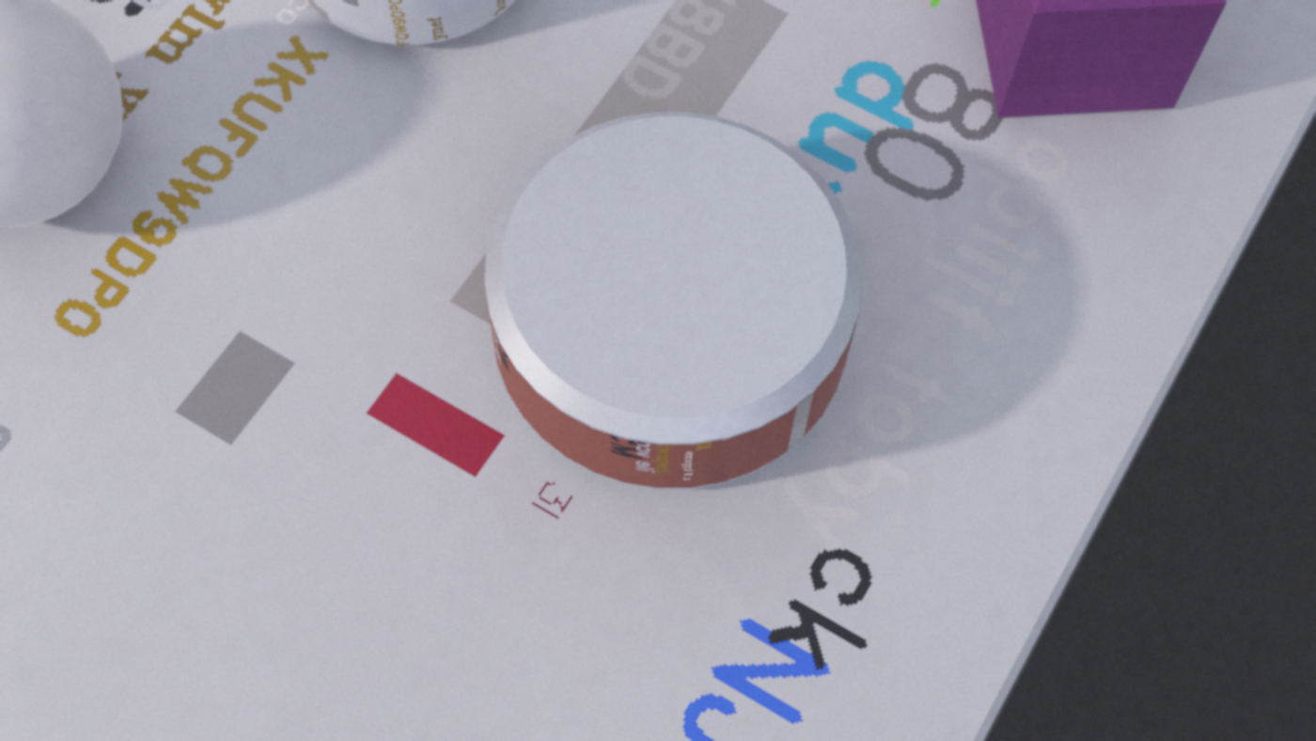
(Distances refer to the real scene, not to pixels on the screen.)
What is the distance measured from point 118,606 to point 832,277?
0.574 ft

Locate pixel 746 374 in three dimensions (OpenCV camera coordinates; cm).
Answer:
(1.9, 0.1, 37.4)

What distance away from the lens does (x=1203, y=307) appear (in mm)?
424

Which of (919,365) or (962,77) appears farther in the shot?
(962,77)

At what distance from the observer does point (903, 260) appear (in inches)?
16.83

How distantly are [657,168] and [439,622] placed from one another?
0.114 metres

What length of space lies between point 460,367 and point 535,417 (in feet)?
0.099

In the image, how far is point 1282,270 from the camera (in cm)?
122.7

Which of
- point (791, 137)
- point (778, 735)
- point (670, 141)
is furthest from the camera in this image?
point (791, 137)

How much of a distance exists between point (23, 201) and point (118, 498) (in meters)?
0.071

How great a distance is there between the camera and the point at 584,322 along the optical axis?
0.379 meters

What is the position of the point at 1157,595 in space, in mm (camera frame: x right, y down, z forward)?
(323, 146, 1120)

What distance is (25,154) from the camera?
38.8 cm

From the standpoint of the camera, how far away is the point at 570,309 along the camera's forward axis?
0.380 meters

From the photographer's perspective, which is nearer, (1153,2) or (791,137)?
(1153,2)

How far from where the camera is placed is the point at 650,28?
45.7cm

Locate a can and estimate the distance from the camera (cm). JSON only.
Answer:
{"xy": [672, 298], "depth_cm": 38.2}

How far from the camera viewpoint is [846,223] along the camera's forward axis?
394 mm
